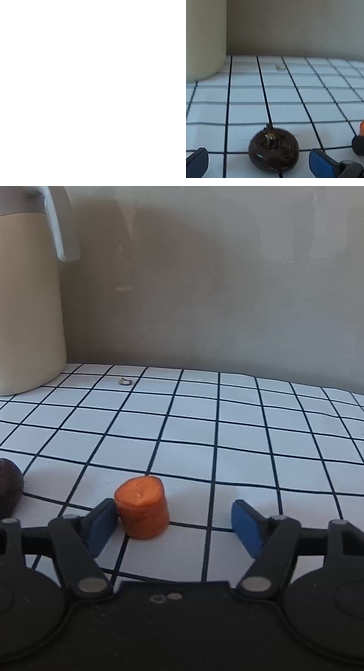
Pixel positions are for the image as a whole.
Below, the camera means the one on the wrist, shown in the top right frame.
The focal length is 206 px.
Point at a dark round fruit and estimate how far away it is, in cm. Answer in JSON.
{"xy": [273, 150], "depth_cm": 16.1}
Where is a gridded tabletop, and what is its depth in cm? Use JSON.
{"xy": [209, 101], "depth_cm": 25.5}
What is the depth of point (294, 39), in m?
0.399
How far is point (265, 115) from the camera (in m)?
0.240
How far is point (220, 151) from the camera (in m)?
0.188
